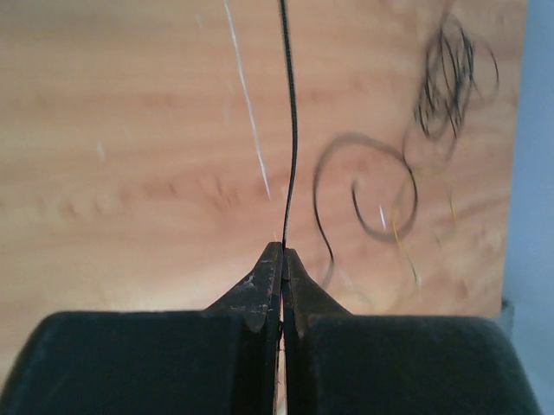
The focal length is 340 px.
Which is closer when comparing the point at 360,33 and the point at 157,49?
the point at 157,49

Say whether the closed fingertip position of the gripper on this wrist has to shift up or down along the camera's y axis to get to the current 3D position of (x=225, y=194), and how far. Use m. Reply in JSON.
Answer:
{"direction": "up", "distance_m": 0.032}

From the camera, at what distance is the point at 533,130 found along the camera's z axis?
2.115 ft

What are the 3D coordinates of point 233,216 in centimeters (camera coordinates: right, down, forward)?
(-4.4, 0.5, 30.5)

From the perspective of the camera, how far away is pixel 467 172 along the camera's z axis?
1.752 feet

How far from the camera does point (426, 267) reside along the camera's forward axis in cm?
50.7

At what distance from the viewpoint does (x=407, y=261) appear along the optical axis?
47.5 cm

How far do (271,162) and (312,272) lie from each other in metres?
0.133

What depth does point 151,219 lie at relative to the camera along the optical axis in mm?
263

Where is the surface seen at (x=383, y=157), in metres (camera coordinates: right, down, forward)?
(0.124, -0.064, 0.412)

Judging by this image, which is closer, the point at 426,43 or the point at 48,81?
the point at 48,81

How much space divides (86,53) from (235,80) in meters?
0.111

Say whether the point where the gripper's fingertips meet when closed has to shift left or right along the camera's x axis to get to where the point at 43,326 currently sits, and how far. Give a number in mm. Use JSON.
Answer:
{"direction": "left", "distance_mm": 23}

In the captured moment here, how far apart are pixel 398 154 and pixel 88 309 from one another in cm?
37.1

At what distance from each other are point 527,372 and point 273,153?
83.4 cm

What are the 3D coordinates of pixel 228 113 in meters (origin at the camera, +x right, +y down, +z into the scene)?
(-0.046, -0.082, 0.286)

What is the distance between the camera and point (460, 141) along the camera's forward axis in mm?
509

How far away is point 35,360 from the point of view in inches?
1.22

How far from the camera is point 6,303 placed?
218mm

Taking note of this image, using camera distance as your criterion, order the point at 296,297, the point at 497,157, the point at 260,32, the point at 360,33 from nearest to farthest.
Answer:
the point at 296,297, the point at 260,32, the point at 360,33, the point at 497,157

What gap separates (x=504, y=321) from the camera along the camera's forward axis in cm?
73.7

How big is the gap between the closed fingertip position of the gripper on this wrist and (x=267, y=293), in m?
0.059

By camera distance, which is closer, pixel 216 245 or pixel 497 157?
pixel 216 245

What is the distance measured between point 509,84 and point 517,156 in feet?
0.550

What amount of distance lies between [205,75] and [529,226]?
2.362 feet

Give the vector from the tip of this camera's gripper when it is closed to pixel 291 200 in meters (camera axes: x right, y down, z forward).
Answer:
(0.010, -0.029, 0.188)

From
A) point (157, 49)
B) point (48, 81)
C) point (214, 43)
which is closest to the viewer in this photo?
point (48, 81)
